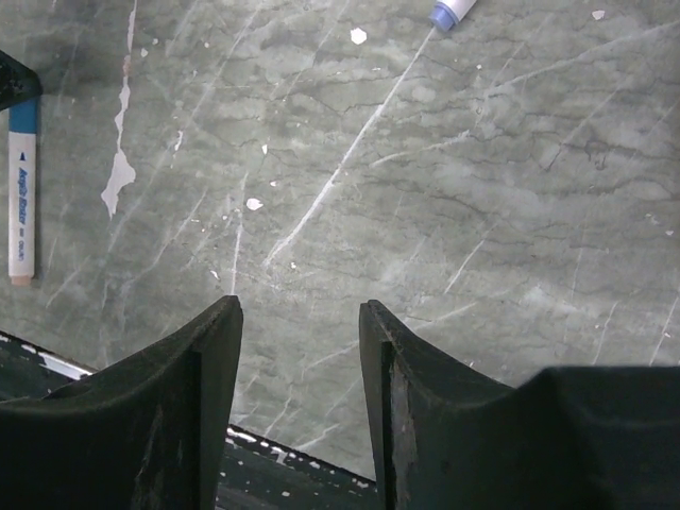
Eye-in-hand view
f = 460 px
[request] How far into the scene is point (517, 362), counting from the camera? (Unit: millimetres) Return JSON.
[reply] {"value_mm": 230}
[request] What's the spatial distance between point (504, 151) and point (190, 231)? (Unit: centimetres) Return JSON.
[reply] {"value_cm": 16.4}
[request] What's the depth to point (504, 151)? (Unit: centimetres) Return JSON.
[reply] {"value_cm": 20.9}
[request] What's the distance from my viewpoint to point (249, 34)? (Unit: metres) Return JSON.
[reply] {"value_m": 0.219}
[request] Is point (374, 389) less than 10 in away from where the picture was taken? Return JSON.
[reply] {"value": true}
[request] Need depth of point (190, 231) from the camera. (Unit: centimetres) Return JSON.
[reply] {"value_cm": 25.0}
